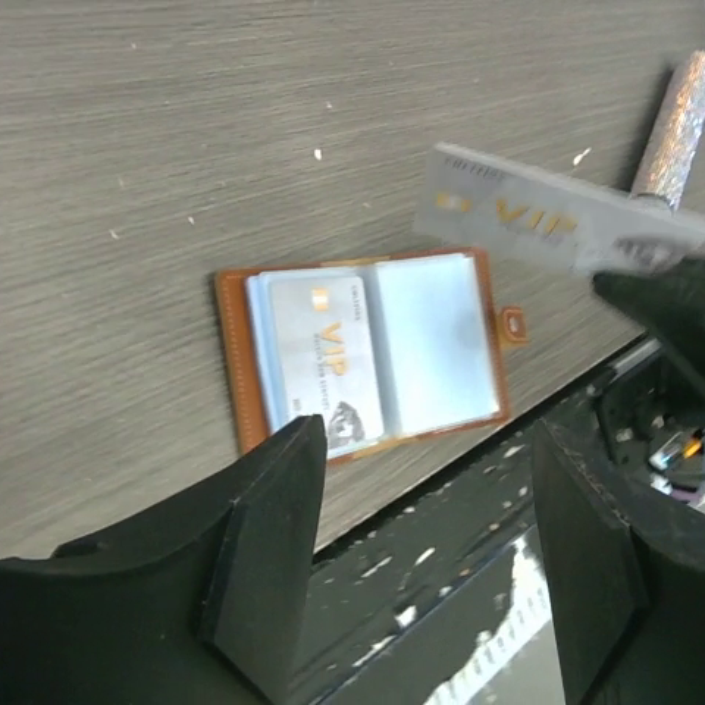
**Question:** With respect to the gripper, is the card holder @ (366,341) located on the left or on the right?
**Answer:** It's left for the card holder @ (366,341).

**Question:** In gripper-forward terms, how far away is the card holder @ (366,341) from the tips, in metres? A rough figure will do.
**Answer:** The card holder @ (366,341): 0.14 m.

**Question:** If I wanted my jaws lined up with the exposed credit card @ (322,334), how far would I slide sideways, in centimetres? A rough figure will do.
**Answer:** Roughly 5 cm to the left for the exposed credit card @ (322,334).

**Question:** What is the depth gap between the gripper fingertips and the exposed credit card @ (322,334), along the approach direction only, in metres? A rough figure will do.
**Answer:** 0.13 m.

